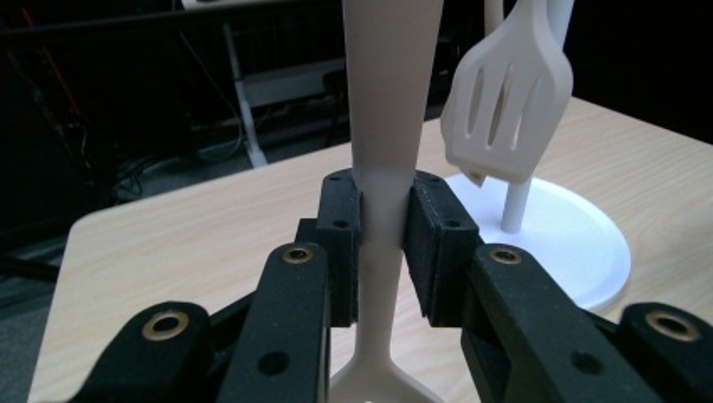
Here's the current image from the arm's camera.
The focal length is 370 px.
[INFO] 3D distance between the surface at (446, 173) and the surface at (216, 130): 190.2 cm.
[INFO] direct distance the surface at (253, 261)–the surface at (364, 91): 31.9 cm.
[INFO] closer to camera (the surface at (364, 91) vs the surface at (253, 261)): The surface at (364, 91).
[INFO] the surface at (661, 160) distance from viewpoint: 48.0 cm.
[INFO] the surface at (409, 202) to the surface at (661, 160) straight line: 54.6 cm.
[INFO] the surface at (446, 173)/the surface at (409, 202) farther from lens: The surface at (446, 173).
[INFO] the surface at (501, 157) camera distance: 26.7 cm.
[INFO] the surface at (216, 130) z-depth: 209.9 cm.
